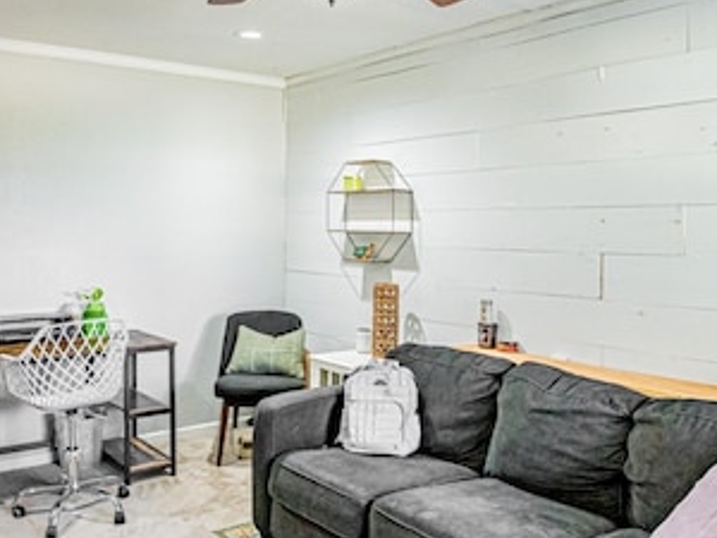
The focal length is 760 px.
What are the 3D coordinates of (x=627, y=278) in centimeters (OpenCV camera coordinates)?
(114, 3, 342)

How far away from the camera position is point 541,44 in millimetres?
3692

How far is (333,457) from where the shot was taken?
3.18 m

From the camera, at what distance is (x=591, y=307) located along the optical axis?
3.56 metres

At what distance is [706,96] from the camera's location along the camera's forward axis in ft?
10.3

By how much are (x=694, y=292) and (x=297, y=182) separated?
2.80m

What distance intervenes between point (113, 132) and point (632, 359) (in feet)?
10.3

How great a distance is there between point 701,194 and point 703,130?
25 cm

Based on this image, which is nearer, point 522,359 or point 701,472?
point 701,472

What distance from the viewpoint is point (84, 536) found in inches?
133

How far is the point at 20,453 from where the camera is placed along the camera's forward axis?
13.8ft

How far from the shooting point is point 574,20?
3542 millimetres

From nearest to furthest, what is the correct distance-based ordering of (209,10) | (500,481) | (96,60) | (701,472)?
(701,472), (500,481), (209,10), (96,60)

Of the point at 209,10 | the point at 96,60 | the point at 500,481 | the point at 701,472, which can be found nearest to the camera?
the point at 701,472

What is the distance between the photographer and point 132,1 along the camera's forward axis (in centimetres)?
337

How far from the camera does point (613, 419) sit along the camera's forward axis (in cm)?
285

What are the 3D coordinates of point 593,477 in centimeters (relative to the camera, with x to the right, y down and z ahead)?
(81, 72, 282)

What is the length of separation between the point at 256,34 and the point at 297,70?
965 millimetres

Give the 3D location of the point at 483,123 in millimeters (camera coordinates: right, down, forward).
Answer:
(629, -754, 3982)

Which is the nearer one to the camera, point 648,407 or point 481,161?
point 648,407

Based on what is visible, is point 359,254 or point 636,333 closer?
point 636,333

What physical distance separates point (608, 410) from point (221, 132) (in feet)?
10.4

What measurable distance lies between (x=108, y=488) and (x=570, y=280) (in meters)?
2.51
